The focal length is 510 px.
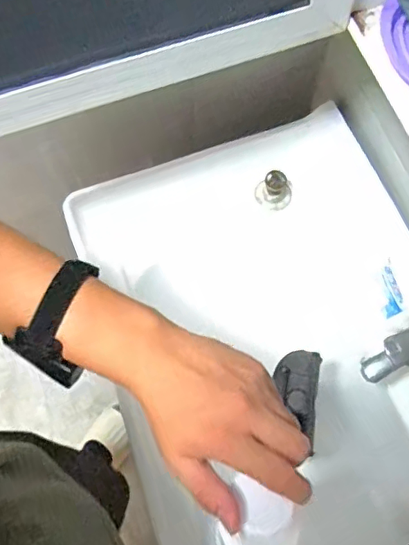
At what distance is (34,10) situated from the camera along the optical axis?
0.411 meters

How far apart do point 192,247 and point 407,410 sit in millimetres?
409

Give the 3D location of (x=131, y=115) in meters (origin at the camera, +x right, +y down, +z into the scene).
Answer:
(-0.112, -0.241, 0.775)

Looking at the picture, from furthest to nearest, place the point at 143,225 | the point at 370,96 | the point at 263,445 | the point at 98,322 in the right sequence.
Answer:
the point at 143,225 → the point at 370,96 → the point at 98,322 → the point at 263,445

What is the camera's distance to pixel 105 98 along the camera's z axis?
1.574ft

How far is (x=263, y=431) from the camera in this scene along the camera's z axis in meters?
0.364

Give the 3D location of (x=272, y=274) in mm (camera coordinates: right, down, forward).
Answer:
(115, 3, 863)

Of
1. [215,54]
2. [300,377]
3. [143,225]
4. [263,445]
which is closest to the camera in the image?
[263,445]

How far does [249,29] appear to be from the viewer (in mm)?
463

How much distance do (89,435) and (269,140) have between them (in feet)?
3.107

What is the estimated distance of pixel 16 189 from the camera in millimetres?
824

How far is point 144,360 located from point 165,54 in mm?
271

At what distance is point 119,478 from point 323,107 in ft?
2.461

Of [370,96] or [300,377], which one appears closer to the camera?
[300,377]

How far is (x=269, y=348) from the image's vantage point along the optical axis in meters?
0.866

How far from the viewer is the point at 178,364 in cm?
39.7

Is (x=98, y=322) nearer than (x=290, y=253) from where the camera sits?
Yes

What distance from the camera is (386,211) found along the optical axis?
0.832 metres

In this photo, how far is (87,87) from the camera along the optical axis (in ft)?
1.510

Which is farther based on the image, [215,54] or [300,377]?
[300,377]

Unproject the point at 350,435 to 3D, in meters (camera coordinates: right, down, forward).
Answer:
(0.222, 0.245, 0.797)

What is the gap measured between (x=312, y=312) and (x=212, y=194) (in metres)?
0.255

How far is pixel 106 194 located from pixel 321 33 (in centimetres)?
44.1
